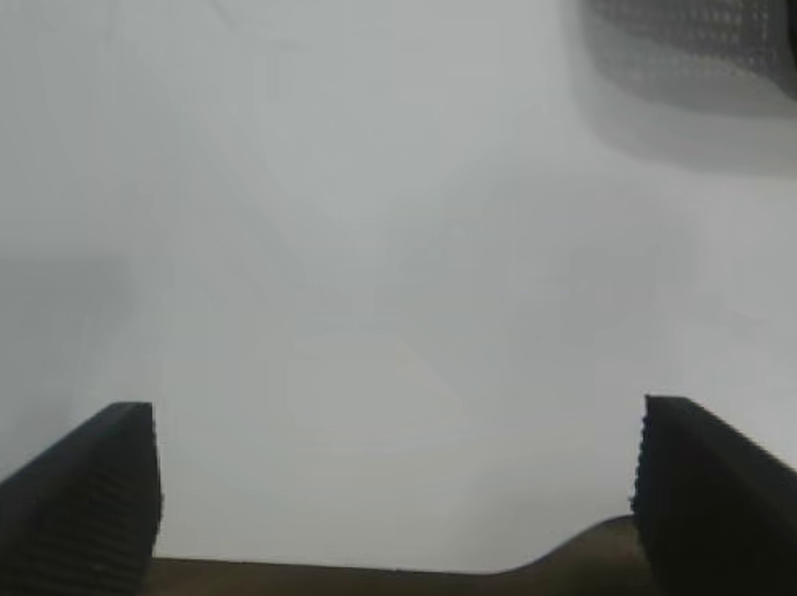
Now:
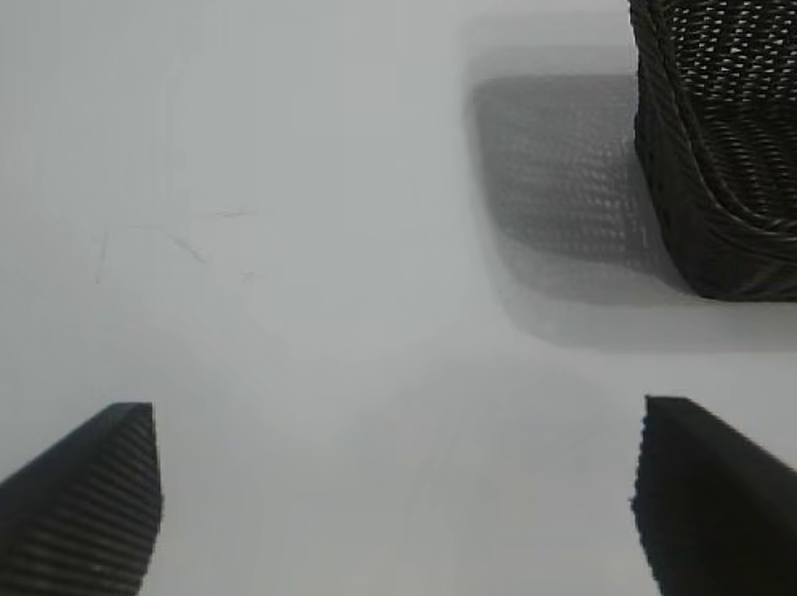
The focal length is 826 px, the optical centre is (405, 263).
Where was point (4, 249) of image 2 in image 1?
out of view
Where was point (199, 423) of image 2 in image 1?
[223, 222]
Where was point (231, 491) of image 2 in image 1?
[258, 301]
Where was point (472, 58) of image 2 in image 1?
out of view
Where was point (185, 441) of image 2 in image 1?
[207, 241]
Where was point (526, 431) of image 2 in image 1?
[591, 260]
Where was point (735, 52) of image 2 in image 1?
out of view
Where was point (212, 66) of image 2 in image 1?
out of view
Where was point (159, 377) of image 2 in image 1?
[178, 163]
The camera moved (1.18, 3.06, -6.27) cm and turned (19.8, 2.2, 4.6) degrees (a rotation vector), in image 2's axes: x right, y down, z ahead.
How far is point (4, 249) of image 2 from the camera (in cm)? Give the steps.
In image 1: out of view, so can't triangulate
Estimated depth ≈ 43.9 cm
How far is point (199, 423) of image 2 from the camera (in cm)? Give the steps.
In image 1: (223, 222)
Lens distortion: small
Without the rotation = (223, 222) rotated by (-19.8, -2.2, -4.6) degrees = (189, 533)
Shift in y = 533 - 423 = 110 px
Pixels from centre = 533 - 263 = 270 px
Depth = (focal length · move down - pixels from centre · move ahead) / shift = (826 · 3.06 - 270 · (-6.27)) / 110 = (2527.56 - (-1692.9)) / 110 = 4220.46 / 110 = 38.4 cm
